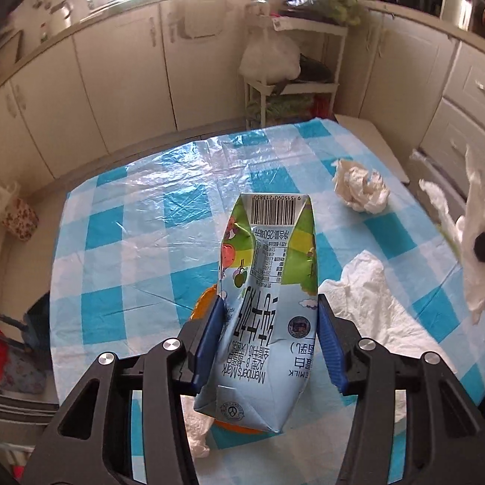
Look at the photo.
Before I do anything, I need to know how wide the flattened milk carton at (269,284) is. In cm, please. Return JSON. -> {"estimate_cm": 4.7}
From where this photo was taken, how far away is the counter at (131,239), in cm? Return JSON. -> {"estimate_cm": 22.8}
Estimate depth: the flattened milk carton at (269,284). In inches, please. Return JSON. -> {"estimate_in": 4.6}
